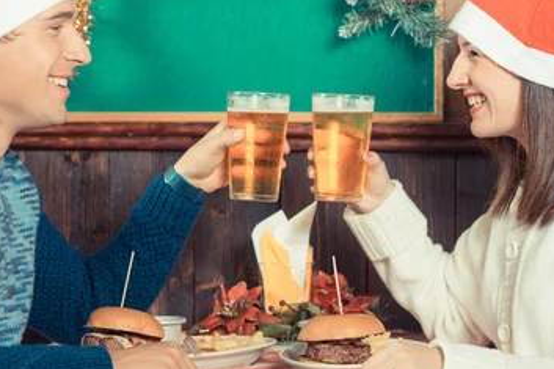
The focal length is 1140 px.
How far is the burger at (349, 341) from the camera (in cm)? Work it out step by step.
Endpoints: (298, 337), (389, 337)
Physical size: about 15.7 cm
Apparent size = 389 - 298 = 91 px
Distance = focal length * physical size / apparent size = 1140 * 15.7 / 91 = 196.7 cm
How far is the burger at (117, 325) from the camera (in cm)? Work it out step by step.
Endpoints: (85, 328), (163, 328)
Physical size: about 13.6 cm
Apparent size = 163 - 85 = 78 px
Distance = focal length * physical size / apparent size = 1140 * 13.6 / 78 = 198.8 cm
